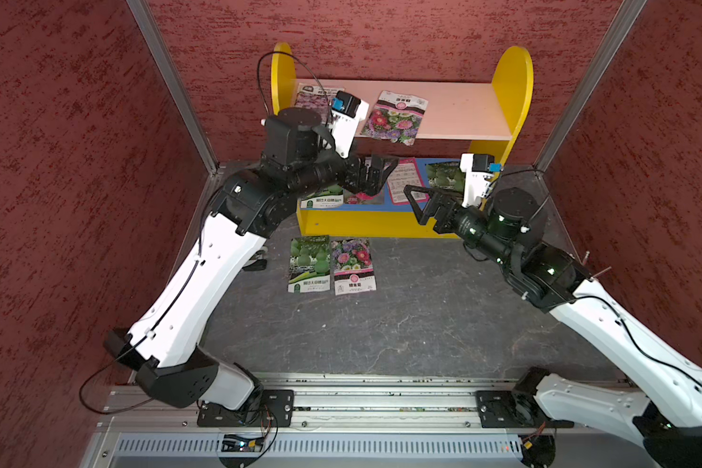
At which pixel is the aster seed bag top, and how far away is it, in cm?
(353, 272), 95.5 cm
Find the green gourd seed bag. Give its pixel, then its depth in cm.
(309, 271), 96.5 cm
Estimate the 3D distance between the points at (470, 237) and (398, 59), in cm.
60.2
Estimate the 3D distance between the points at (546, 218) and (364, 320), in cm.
56.6
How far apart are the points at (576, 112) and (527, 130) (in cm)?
14.5
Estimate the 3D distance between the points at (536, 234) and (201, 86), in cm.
99.3
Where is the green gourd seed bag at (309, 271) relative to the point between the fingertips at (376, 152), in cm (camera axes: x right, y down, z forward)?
-17.4, 28.8, 34.9
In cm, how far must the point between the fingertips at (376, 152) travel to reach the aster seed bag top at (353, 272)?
44.8
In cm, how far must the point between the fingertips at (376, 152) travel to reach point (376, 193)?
10.4
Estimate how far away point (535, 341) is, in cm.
85.7
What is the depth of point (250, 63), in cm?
96.3
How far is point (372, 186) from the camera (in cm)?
53.6
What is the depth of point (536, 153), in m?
1.229
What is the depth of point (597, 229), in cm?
98.0
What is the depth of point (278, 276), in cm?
96.4
